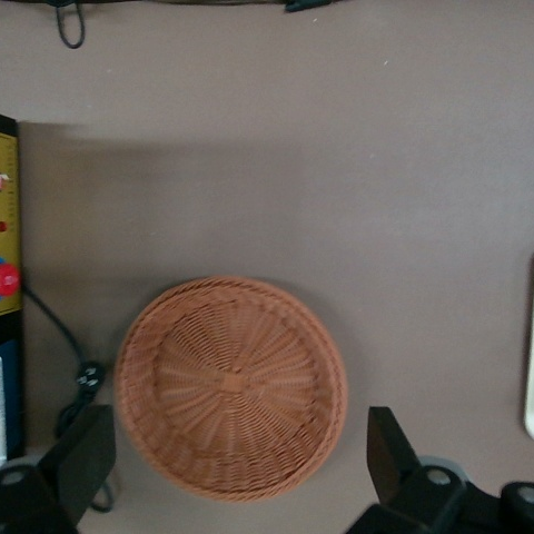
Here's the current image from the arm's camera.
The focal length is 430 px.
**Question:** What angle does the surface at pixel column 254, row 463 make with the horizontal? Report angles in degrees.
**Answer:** 42

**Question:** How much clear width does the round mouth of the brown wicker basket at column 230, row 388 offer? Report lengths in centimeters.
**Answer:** 27.5

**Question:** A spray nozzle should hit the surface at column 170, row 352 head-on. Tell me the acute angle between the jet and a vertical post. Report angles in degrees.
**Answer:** 3

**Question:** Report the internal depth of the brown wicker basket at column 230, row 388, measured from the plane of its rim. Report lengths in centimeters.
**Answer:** 4.6

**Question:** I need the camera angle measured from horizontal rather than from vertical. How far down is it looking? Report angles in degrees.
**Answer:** 82

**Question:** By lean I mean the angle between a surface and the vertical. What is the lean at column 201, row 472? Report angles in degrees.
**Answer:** 36

